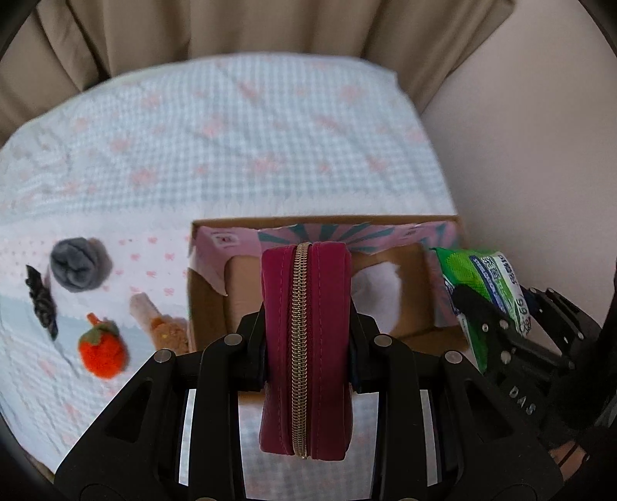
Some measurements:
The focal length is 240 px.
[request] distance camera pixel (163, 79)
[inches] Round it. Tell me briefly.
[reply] Looking through the camera, pixel (163, 79) is about 13 inches away.
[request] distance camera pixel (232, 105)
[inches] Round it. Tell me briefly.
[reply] Looking through the camera, pixel (232, 105) is about 14 inches away.
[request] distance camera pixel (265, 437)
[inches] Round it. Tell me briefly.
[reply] Looking through the camera, pixel (265, 437) is about 3 inches away.
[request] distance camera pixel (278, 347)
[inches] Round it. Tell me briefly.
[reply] Looking through the camera, pixel (278, 347) is about 3 inches away.
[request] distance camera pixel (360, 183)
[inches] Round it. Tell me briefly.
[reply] Looking through the camera, pixel (360, 183) is about 14 inches away.
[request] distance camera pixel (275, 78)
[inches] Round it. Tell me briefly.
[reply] Looking through the camera, pixel (275, 78) is about 15 inches away.
